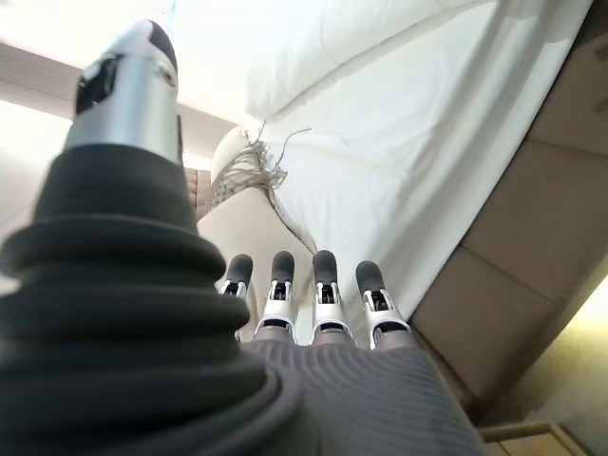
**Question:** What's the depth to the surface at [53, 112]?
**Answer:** 2474 mm.

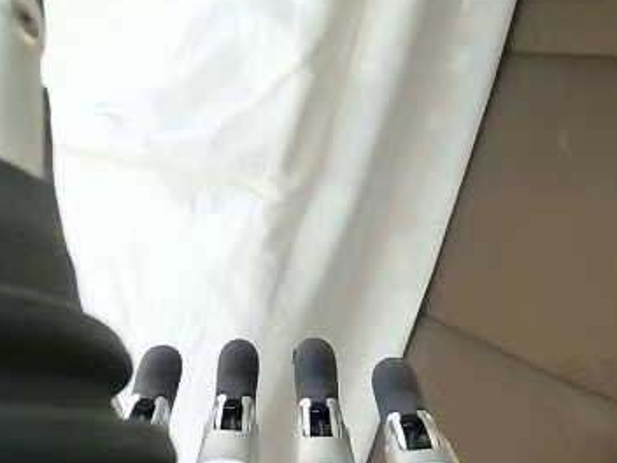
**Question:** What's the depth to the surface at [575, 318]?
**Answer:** 408 mm.

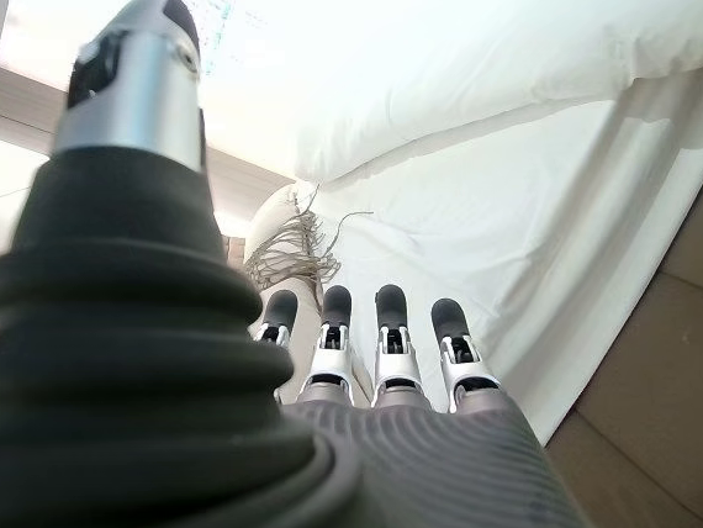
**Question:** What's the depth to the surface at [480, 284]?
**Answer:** 519 mm.

